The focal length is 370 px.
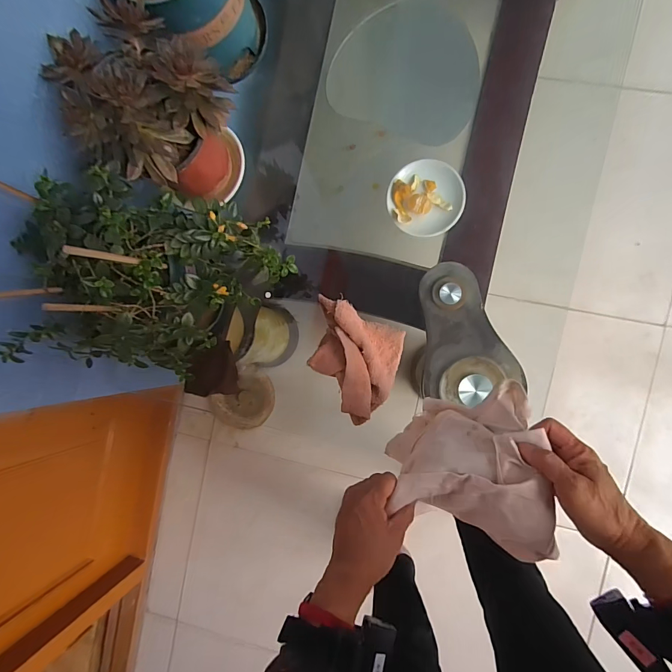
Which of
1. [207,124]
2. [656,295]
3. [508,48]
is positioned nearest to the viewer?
[207,124]

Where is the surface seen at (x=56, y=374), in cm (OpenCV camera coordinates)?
(-46.8, 6.7, 64.1)

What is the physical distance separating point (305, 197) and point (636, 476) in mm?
1178

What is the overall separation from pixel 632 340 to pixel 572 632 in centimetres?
80.7

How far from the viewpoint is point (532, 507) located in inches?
13.05

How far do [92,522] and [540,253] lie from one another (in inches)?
58.14

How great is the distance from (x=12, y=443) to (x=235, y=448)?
1.747 ft

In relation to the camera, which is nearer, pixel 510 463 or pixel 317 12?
pixel 510 463

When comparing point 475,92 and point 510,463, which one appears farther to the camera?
point 475,92

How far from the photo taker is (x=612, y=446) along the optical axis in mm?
1025

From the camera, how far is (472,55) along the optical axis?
0.836 m

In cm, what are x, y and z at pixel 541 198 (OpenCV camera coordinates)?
(55.5, -36.8, 98.9)

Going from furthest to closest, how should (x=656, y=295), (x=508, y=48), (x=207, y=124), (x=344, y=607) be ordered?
(x=656, y=295), (x=508, y=48), (x=207, y=124), (x=344, y=607)

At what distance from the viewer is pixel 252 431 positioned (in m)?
1.157

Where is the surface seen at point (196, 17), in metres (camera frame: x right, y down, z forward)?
(-0.204, -0.465, 0.580)

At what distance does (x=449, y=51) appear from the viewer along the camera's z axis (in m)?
0.848

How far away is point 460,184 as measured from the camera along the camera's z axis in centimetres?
80.3

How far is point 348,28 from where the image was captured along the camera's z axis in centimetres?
87.3

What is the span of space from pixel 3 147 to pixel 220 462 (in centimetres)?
94.1

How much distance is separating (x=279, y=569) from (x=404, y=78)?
137.6cm

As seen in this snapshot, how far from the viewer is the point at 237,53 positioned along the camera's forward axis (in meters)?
0.675

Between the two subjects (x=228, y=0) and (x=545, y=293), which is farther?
(x=545, y=293)

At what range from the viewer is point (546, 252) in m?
1.018
